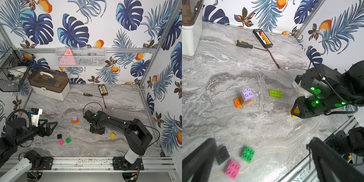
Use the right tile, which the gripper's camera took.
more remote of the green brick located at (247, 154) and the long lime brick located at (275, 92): The long lime brick.
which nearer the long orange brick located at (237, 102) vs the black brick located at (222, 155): The black brick.
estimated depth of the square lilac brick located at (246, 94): 348 mm.
